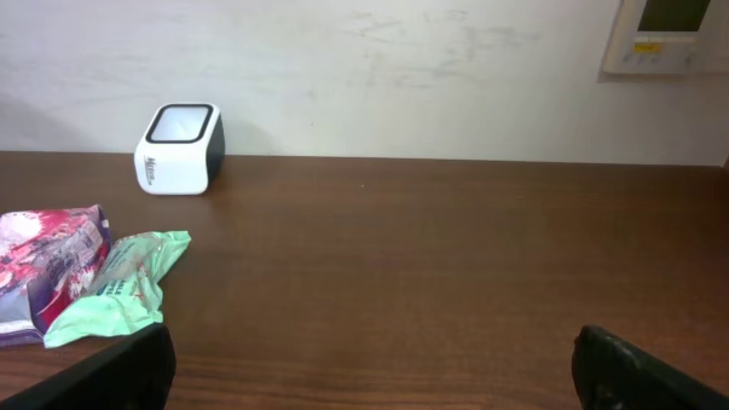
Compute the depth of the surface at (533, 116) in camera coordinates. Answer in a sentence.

Measured from the camera, the surface at (533, 116) is 59.9 centimeters away.

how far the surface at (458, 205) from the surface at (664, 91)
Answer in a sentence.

As the crow flies, the surface at (458, 205) to the surface at (664, 91) is 37.0 centimeters.

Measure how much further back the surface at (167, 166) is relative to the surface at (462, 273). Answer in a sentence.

The front-to-back separation from the surface at (462, 273) back to the surface at (167, 166) is 11.2 centimeters.

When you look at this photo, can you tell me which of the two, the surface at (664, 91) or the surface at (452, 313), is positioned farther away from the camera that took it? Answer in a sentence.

Of the surface at (664, 91) and the surface at (452, 313), the one with the larger depth is the surface at (664, 91).

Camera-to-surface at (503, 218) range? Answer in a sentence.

The surface at (503, 218) lies at roughly 48.1 centimeters from the camera.

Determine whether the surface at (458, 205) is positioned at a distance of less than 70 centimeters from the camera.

Yes

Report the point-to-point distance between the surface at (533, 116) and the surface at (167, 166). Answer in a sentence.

The estimated distance from the surface at (167, 166) to the surface at (533, 116) is 52.8 centimeters.

